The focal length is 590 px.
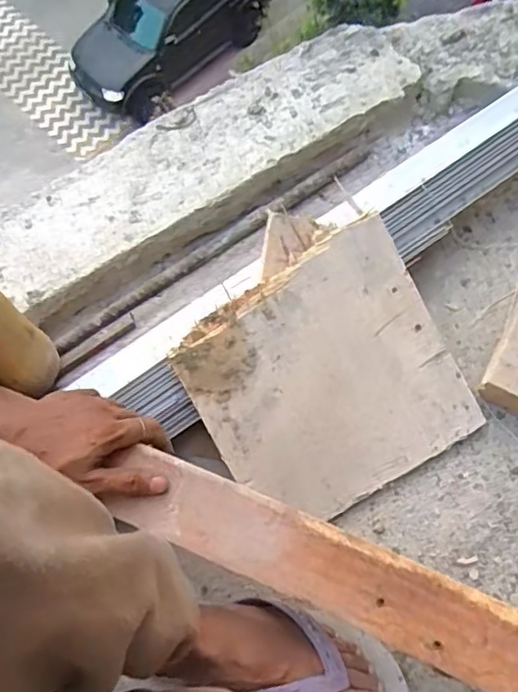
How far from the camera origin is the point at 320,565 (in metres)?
0.45

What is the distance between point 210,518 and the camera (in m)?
0.47

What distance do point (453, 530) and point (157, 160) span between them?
526 mm

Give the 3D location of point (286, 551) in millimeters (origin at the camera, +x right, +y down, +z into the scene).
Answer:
(22, 161, 458)

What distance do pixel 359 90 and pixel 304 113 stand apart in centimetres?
7.6

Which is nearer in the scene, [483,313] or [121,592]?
[121,592]

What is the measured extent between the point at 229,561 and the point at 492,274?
1.464 ft

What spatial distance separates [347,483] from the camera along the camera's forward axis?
576 mm

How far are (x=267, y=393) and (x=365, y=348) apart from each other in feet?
0.35

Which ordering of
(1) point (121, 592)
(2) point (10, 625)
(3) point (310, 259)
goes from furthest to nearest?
(3) point (310, 259) → (1) point (121, 592) → (2) point (10, 625)

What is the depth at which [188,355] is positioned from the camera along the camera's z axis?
561 mm

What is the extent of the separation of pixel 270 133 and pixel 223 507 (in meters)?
0.46

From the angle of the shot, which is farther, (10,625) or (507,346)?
(507,346)

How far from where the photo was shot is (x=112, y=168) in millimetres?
714

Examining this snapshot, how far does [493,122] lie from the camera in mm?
661

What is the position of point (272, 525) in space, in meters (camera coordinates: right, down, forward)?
(0.011, 0.143, 0.466)

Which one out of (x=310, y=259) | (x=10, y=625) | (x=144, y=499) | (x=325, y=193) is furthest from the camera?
(x=325, y=193)

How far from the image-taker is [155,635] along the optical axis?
340mm

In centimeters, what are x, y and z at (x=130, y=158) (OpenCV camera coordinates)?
(-15.5, -22.5, 71.8)

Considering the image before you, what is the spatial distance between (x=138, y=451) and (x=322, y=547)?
170mm

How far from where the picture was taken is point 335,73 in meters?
0.76

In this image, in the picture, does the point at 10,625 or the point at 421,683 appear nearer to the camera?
the point at 10,625

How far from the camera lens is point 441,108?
30.47 inches
